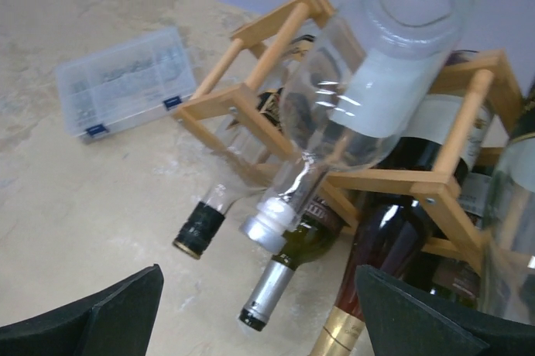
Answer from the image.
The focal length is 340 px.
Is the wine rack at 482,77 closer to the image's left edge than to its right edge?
no

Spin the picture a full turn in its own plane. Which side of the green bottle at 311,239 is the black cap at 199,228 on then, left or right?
left

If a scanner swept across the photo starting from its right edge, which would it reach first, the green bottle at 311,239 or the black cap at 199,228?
the green bottle

